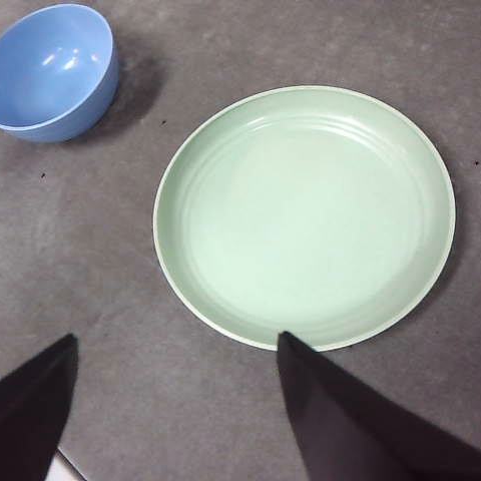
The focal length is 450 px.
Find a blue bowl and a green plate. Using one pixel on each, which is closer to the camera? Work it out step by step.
Blue bowl: at (45, 80), depth ≈ 44.5 cm
Green plate: at (304, 209), depth ≈ 33.1 cm
Comparison: 33.1 < 44.5
Closer to the camera: green plate
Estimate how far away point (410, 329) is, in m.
0.288
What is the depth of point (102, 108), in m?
0.396
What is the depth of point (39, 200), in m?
0.407
